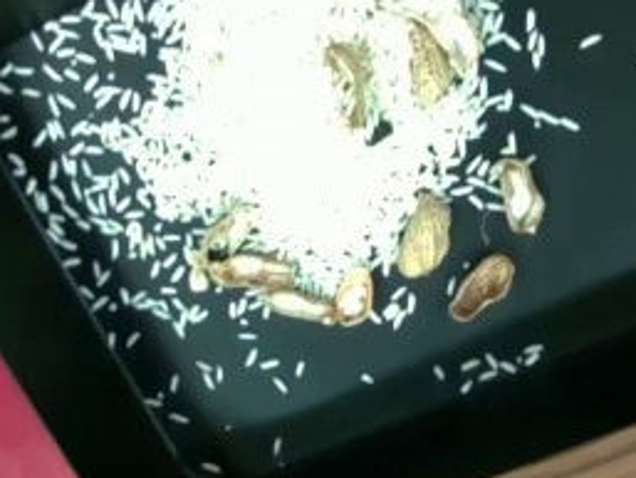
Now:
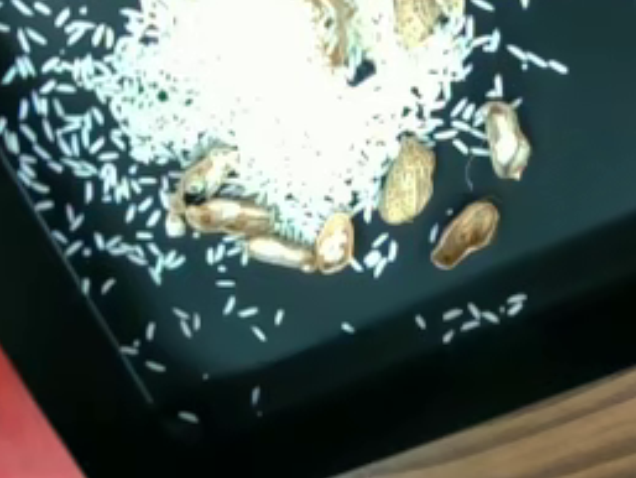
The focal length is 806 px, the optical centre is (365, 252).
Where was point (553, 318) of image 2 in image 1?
[569, 367]
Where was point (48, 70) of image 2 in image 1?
[77, 133]
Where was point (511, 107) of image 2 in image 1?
[524, 164]
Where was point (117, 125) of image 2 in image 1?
[143, 184]
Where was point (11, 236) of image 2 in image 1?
[39, 292]
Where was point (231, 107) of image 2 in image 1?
[252, 167]
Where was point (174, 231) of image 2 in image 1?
[197, 286]
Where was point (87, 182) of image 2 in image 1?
[114, 239]
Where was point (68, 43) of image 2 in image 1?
[96, 107]
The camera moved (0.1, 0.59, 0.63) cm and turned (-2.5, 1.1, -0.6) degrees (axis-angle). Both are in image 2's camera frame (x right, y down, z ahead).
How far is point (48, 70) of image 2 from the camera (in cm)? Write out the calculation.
Match in image 1: (77, 133)
Lens distortion: small
Without the rotation = (77, 133) rotated by (2.5, -1.1, 0.6) degrees = (59, 93)
Shift in y = 93 - 70 = 23 px
Pixels from centre = 93 - 252 = -159 px
Depth = (focal length · move down - pixels from centre · move ahead) / shift = (806 · 0.59 - (-159) · 0.63) / 23 = (475.54 - (-100.17)) / 23 = 575.71 / 23 = 25.0 cm
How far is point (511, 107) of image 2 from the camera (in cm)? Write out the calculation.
Match in image 1: (524, 164)
Lens distortion: small
Without the rotation = (524, 164) rotated by (2.5, -1.1, 0.6) degrees = (510, 130)
Shift in y = 130 - 107 = 23 px
Pixels from centre = 130 - 252 = -122 px
Depth = (focal length · move down - pixels from centre · move ahead) / shift = (806 · 0.59 - (-122) · 0.63) / 23 = (475.54 - (-76.86)) / 23 = 552.4 / 23 = 24.0 cm
